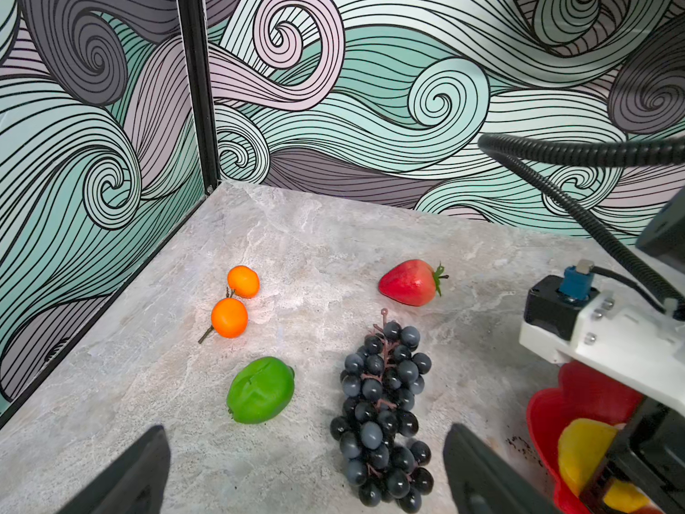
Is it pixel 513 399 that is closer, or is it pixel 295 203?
pixel 513 399

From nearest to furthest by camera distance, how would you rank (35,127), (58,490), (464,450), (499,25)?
1. (464,450)
2. (58,490)
3. (35,127)
4. (499,25)

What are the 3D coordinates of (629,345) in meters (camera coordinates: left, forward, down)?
(-0.164, 0.199, 0.048)

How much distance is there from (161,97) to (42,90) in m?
0.205

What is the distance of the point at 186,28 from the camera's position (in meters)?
0.494

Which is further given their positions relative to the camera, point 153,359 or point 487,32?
point 487,32

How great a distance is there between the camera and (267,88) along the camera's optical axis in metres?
0.565

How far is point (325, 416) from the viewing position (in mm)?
304

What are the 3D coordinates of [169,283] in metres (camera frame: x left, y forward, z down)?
(0.244, 0.405, 0.035)

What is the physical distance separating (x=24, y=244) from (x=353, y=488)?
40.2 cm

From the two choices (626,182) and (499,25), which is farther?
(626,182)

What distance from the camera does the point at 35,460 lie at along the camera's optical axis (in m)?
0.233

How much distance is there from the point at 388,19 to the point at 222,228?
1.362 feet

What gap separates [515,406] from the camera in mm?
346

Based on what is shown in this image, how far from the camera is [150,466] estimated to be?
7.4 cm

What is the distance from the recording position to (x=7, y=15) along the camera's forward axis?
0.245m

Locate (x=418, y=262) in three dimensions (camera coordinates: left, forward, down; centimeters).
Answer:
(-9.9, 42.8, 0.7)

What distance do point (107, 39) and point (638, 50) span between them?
740mm

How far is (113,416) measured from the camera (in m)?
0.270

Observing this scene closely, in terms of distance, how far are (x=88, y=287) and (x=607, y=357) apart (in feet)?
1.754

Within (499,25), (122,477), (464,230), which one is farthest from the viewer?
(464,230)

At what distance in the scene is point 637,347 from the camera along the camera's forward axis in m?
0.197

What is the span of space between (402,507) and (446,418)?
3.93 inches
